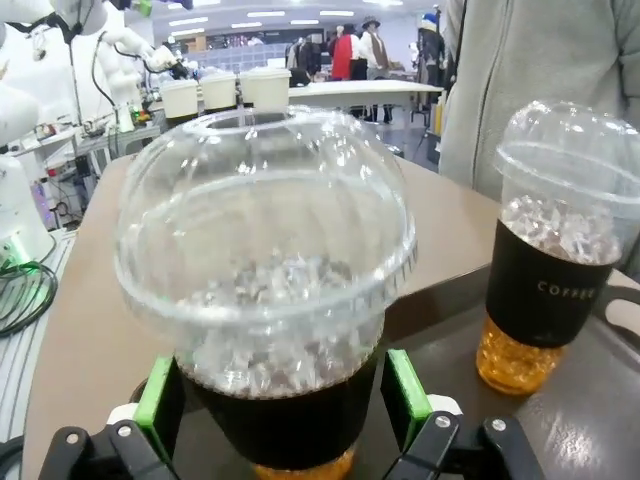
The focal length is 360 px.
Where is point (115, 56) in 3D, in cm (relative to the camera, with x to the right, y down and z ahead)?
(-136.8, -128.6, 189.9)

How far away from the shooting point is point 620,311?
9.76 inches

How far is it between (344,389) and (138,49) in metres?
2.634

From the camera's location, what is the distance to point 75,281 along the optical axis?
13.94 inches

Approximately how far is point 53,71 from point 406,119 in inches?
187.85

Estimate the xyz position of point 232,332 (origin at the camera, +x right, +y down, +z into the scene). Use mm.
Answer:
(-21, 20, 85)

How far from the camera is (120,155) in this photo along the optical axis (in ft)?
6.863

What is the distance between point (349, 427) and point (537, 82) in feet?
1.657

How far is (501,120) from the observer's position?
1.536ft

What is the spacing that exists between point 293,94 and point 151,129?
0.945m

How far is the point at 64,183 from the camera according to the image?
2.386m

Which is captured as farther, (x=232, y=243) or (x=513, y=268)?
(x=513, y=268)

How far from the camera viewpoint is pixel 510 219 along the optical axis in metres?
0.171

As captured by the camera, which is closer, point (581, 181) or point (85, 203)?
point (581, 181)

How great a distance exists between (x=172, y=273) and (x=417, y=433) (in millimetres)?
88

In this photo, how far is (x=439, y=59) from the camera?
3.800m

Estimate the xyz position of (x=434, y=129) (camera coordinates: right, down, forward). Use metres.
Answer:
(1.168, -1.225, 3.451)

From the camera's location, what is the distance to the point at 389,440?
191 mm

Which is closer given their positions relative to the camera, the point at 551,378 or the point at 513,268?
the point at 513,268

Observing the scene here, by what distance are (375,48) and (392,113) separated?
1081 mm

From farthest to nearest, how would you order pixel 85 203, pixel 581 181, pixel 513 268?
pixel 85 203 > pixel 513 268 > pixel 581 181

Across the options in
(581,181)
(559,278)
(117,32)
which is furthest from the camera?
(117,32)

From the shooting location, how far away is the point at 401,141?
4.300m
